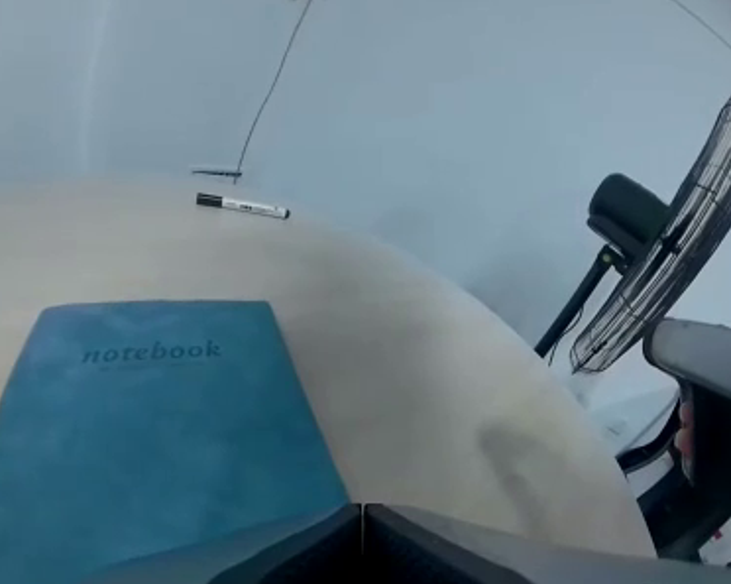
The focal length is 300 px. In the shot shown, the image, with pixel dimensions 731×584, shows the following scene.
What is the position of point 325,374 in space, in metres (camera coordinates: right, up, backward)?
(-0.027, -0.054, -0.187)

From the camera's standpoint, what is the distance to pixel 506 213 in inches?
47.99

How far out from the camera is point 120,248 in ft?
0.773

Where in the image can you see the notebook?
[134,433]

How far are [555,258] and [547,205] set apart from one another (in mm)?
231

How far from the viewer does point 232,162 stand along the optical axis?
1158mm

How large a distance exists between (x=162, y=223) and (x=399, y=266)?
0.355m

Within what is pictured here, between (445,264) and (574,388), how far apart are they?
0.935 m

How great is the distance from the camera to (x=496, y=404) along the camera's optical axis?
23.8cm

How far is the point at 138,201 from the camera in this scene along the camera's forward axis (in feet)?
1.232

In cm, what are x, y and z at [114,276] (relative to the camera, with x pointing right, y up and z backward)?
(-19.6, 2.2, -19.5)

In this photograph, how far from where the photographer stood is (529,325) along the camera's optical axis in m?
1.320

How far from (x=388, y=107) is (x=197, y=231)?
115.4 cm

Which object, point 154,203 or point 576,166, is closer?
point 154,203

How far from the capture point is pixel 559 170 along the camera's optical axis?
1.103 metres

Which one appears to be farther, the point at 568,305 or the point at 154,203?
the point at 568,305

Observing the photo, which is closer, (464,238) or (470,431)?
(470,431)

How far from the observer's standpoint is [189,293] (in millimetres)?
210
